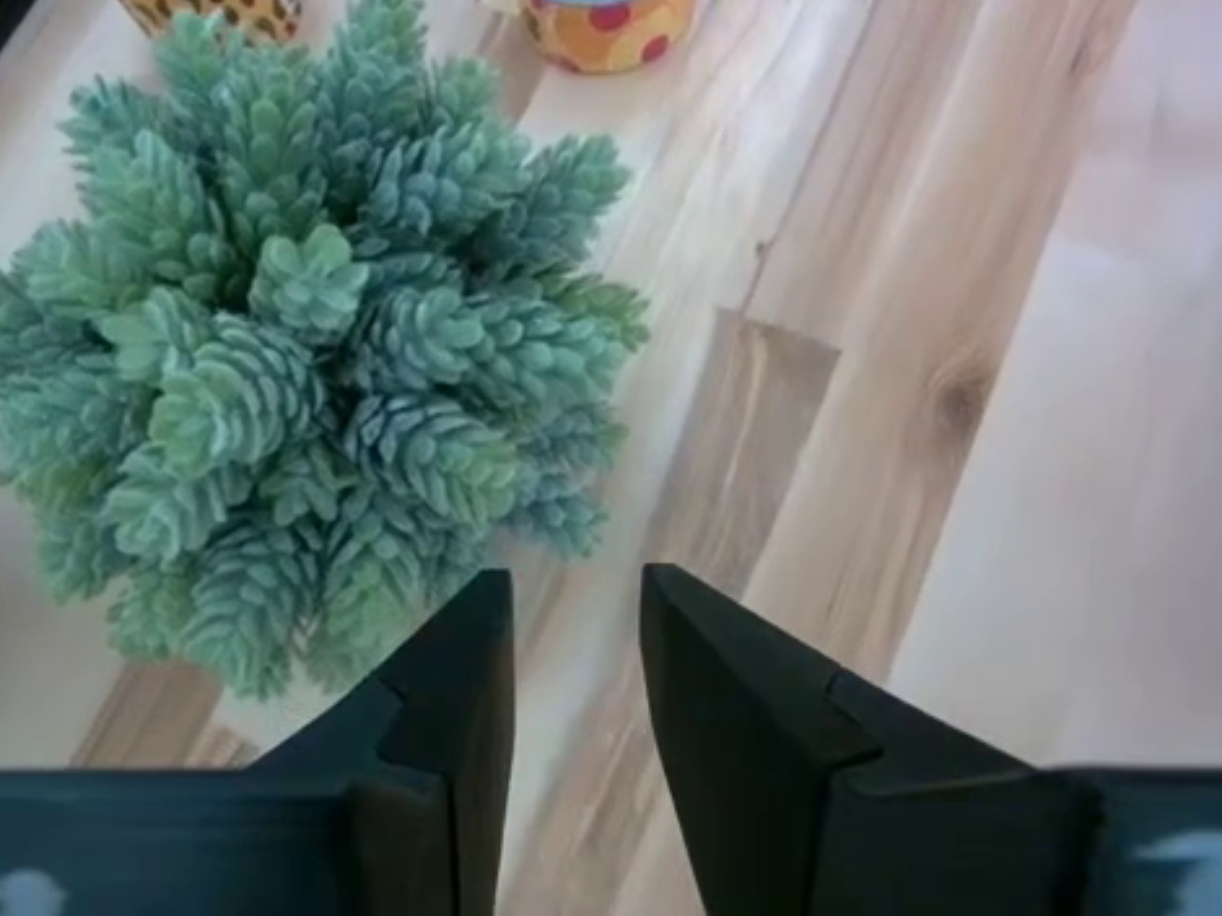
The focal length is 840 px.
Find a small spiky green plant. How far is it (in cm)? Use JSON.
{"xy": [289, 359], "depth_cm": 14.2}
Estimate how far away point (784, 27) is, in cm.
29.5
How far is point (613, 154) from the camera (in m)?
0.170
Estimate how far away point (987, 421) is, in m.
0.247
